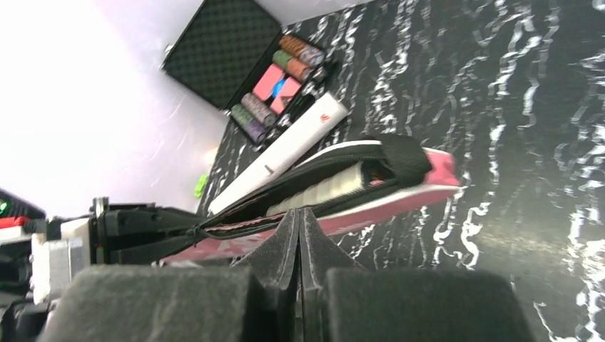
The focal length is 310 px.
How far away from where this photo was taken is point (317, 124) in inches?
25.30

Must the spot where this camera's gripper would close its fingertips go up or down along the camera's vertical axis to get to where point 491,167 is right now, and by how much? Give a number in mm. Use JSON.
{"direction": "up", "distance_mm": 31}

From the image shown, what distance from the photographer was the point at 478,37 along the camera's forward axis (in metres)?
0.546

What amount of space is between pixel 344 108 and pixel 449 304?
2.058 feet

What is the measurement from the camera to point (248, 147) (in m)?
0.846

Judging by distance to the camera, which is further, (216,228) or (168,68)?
(168,68)

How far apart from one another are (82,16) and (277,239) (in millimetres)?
857

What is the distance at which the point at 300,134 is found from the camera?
2.159 ft

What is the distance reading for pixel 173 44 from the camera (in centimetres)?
85.0

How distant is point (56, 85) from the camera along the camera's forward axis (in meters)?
0.669

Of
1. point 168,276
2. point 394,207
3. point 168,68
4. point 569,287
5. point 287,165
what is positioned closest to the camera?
point 168,276

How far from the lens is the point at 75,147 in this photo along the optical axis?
709 mm

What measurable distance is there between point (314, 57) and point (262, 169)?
296 mm

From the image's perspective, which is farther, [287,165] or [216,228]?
[287,165]

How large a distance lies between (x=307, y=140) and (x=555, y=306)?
0.475 m

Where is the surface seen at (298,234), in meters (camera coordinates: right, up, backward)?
(-0.002, -0.021, -0.106)

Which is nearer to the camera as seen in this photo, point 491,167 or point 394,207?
point 394,207

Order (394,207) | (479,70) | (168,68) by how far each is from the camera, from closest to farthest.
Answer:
(394,207) → (479,70) → (168,68)

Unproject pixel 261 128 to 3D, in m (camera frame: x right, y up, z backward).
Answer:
(-0.104, 0.114, -0.772)

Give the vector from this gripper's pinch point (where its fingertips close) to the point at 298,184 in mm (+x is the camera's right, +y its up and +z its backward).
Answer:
(-1, 13, -62)

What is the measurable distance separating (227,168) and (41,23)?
0.508 m

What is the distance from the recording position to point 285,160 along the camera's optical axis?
0.679 metres

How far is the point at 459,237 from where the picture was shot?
467mm

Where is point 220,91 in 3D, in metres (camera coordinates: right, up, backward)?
(-0.234, 0.236, -0.877)

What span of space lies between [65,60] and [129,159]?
0.849 feet

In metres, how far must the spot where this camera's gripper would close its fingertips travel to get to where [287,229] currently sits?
0.038

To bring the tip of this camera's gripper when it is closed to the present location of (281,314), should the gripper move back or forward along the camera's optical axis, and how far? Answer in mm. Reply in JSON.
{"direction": "back", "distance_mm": 99}
